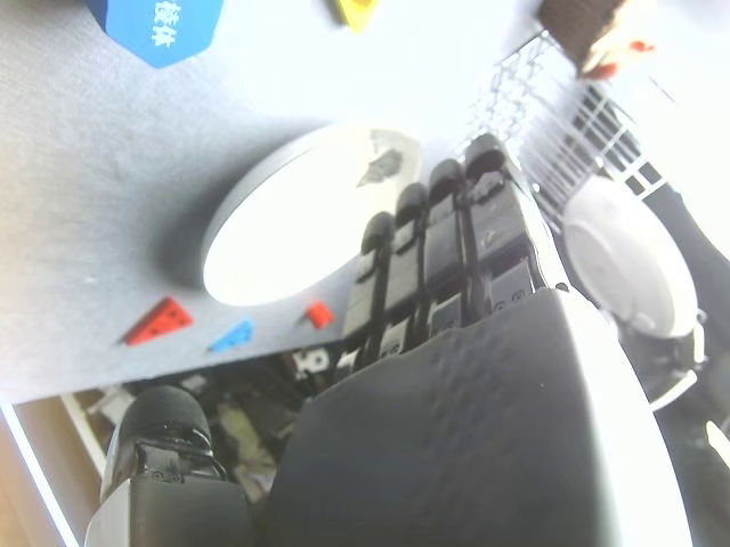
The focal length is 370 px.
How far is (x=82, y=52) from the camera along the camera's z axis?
0.408 feet

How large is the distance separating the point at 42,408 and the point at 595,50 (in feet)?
2.45

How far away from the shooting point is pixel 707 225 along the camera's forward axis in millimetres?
450

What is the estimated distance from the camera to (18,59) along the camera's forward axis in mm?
114

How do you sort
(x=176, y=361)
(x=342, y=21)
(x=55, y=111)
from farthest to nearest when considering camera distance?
(x=176, y=361)
(x=342, y=21)
(x=55, y=111)

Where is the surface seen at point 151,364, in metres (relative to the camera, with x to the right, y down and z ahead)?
(-0.230, 0.071, 0.360)

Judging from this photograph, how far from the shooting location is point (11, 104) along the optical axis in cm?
12.2

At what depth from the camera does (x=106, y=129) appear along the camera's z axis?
0.15 metres

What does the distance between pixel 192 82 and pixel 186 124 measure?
0.071 ft

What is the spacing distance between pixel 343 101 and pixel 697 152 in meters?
0.42

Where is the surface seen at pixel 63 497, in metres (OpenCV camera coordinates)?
(-0.411, 0.260, 0.458)

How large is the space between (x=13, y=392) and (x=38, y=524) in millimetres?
302

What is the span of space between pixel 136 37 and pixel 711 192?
21.56 inches

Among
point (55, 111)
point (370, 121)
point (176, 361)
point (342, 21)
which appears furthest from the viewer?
point (176, 361)

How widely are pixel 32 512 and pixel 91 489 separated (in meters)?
0.07

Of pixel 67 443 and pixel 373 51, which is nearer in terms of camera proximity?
pixel 373 51

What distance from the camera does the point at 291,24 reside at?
6.61 inches

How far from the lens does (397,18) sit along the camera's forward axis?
20.5 cm

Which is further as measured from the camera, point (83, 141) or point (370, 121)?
point (370, 121)

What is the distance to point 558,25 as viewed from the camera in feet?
0.91

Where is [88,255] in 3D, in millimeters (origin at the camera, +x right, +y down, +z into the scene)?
(-163, -19, 201)

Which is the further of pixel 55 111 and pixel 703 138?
pixel 703 138

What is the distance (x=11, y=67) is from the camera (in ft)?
0.38
